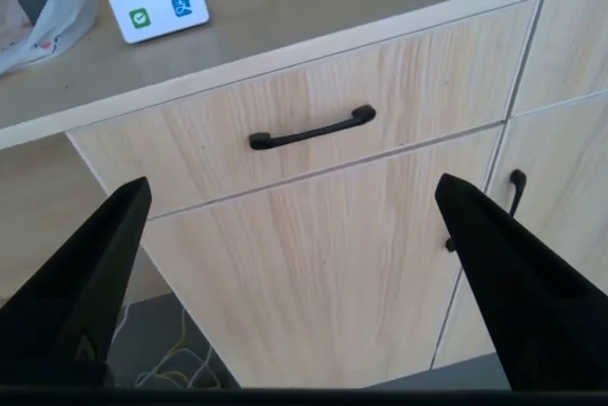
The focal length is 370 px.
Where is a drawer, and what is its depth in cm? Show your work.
Location: (431, 77)
Opposite edges: (98, 176), (518, 59)
Size in the image = √((518 - 98)² + (176 - 59)²) = 436 px
Real size ≈ 46.1 cm
Distance = focal length × real size / size in the image = 370 × 46.1 / 436 = 39.1 cm
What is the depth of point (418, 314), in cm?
85.4
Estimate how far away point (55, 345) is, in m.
0.064
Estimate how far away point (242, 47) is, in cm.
35.8
